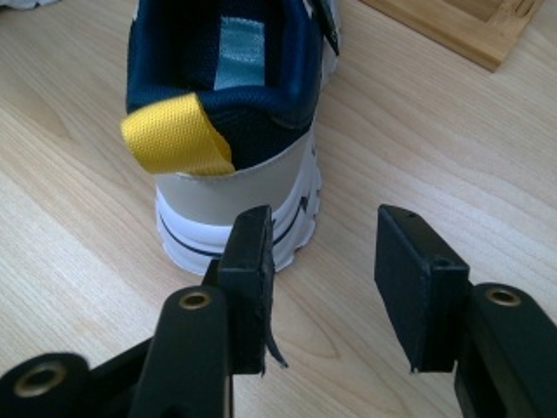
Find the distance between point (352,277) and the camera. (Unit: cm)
19.0 cm
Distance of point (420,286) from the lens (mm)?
74 mm
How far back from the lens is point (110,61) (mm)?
242 mm
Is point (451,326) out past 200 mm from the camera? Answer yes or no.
no
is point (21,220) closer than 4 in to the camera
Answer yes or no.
no
